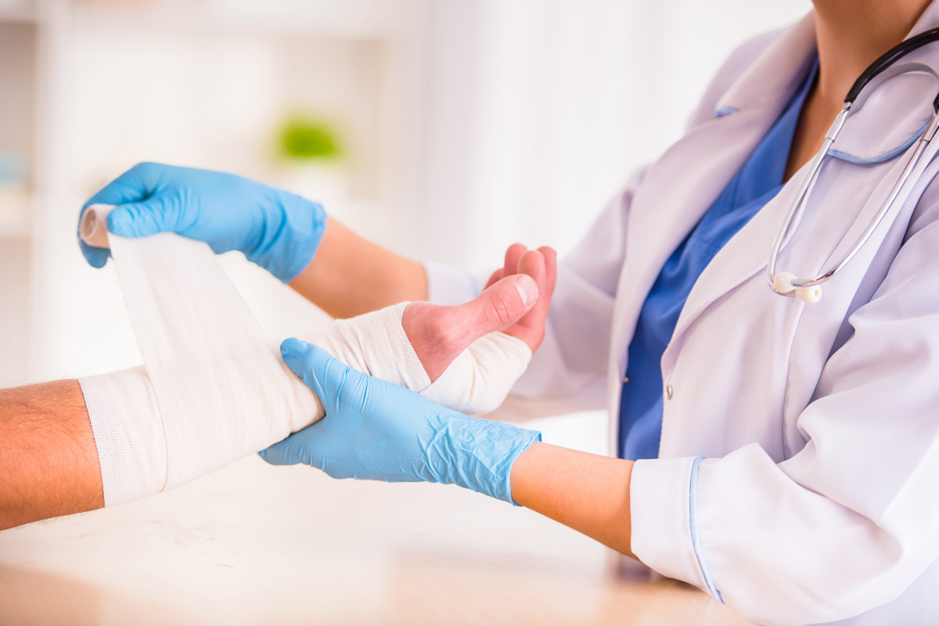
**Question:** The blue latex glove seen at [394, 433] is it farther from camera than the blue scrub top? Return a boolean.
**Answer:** False

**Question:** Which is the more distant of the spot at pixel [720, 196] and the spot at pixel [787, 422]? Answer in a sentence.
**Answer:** The spot at pixel [720, 196] is more distant.

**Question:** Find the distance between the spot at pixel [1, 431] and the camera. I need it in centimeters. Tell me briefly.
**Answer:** Estimated at 69.6cm.

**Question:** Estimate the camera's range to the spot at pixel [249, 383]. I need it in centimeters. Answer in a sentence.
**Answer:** The spot at pixel [249, 383] sits about 74.2cm away.

